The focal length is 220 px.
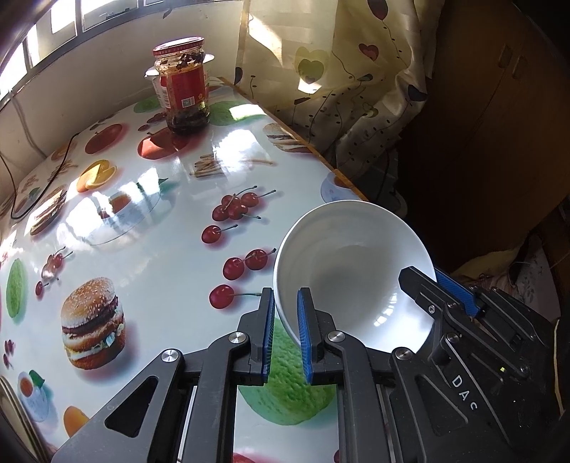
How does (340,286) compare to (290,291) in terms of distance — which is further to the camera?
(340,286)

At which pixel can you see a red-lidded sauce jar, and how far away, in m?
[184, 89], 0.201 m

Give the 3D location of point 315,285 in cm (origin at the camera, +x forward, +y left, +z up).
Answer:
(14.7, -2.2, -3.2)

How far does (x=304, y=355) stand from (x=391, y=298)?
98mm

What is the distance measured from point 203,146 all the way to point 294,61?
24.6cm

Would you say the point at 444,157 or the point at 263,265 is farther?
the point at 444,157

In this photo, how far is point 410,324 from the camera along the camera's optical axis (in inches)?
4.88

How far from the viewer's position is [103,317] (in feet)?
0.45

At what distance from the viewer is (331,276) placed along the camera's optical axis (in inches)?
6.02

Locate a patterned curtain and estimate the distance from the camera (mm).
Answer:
(338, 71), 321 mm

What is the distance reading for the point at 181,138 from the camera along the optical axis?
0.25m

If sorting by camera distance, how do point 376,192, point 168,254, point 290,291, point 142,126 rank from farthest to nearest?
point 376,192 > point 142,126 > point 168,254 > point 290,291

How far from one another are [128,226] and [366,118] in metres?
0.44

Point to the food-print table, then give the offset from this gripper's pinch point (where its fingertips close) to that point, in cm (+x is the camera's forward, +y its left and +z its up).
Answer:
(160, 249), offset (4.5, 11.1, 2.5)

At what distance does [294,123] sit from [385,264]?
367 mm

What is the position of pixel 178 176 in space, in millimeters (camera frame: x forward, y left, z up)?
(219, 118, 71)

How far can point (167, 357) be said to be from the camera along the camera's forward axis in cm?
6.3

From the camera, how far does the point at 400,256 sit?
144 mm

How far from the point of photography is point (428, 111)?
1.807 ft

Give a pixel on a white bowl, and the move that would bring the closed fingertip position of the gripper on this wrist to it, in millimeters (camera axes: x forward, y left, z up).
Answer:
[353, 271], offset (25, -52, 11)

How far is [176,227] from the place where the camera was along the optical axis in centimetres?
18.9
